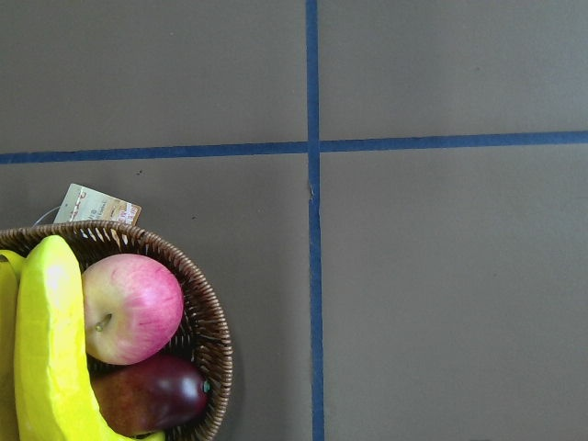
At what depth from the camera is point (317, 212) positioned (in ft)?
1.225

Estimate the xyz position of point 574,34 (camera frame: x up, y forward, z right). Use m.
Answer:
(0.154, 0.352, 0.233)

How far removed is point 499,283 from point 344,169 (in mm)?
163

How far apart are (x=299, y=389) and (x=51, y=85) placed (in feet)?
1.186

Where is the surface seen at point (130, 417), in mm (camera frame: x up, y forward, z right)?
(-150, 321, -125)

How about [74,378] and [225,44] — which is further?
[225,44]

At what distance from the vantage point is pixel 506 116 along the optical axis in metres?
0.357

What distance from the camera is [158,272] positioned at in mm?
324

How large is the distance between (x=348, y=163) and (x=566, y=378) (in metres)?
0.255

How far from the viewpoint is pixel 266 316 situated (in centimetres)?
37.7

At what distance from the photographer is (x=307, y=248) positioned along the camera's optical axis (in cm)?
37.4

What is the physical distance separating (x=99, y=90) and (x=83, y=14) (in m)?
0.074

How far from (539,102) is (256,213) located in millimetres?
257

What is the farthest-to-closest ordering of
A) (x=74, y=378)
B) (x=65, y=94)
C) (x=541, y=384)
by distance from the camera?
(x=65, y=94), (x=541, y=384), (x=74, y=378)

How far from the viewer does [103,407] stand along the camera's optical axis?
1.069 feet

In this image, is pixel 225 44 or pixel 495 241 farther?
pixel 225 44

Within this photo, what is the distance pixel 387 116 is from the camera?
367mm

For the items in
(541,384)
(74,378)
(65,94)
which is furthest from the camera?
(65,94)

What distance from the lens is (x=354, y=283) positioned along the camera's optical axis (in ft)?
1.215

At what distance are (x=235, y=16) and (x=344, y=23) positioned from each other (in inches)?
3.83

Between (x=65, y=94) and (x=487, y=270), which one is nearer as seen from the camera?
(x=487, y=270)

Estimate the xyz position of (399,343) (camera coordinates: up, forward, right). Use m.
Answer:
(-0.107, 0.366, 0.090)

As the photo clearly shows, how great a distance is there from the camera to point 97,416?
29.4cm
